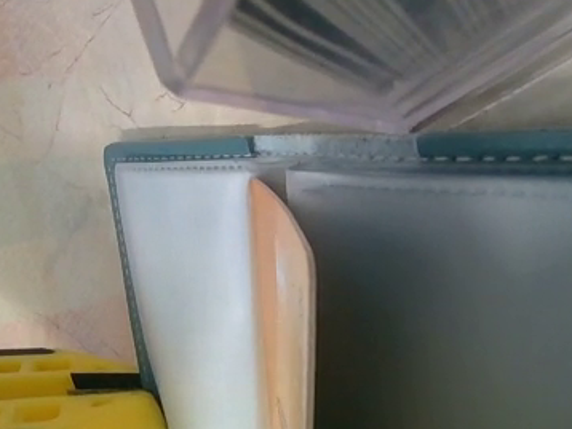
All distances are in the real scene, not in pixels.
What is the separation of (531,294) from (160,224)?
90 millimetres

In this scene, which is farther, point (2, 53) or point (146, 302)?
point (2, 53)

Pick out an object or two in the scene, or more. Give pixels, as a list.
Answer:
- tan-orange credit card (291, 329)

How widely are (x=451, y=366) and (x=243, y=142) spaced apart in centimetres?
5.6

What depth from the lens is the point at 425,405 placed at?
9.0 centimetres

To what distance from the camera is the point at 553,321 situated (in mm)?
71

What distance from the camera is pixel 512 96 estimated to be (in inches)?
2.97

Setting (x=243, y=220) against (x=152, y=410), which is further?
(x=152, y=410)

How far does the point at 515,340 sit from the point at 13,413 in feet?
0.374

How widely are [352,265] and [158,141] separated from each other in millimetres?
62

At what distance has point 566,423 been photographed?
0.072m

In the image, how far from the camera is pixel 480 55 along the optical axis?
0.077 metres

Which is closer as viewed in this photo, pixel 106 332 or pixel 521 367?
pixel 521 367

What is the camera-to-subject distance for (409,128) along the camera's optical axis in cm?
8.8

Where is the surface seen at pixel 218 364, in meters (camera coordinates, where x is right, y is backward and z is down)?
(-0.015, -0.136, 0.033)

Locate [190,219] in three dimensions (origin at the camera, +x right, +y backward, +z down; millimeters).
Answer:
(-20, -133, 1)

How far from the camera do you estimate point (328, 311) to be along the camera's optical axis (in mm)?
104

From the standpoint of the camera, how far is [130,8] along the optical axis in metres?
0.142
